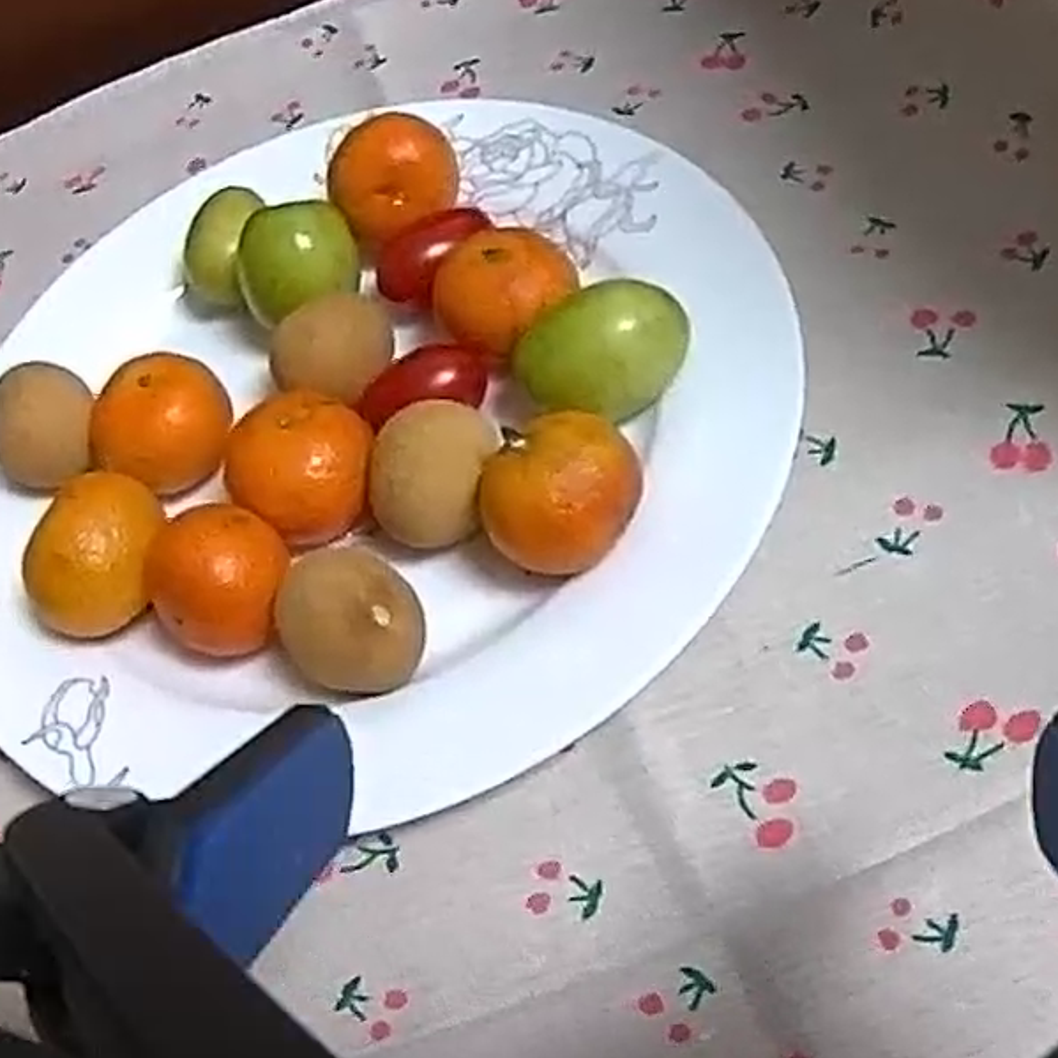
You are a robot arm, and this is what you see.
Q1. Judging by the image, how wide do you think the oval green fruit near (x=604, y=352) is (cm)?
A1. Best guess: 3.4 centimetres.

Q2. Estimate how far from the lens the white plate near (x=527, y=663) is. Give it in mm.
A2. Around 236 millimetres.

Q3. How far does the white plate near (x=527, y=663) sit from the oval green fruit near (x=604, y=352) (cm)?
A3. Straight line: 6.4 centimetres.

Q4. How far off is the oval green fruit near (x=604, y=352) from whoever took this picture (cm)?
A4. Maybe 26.0 centimetres.

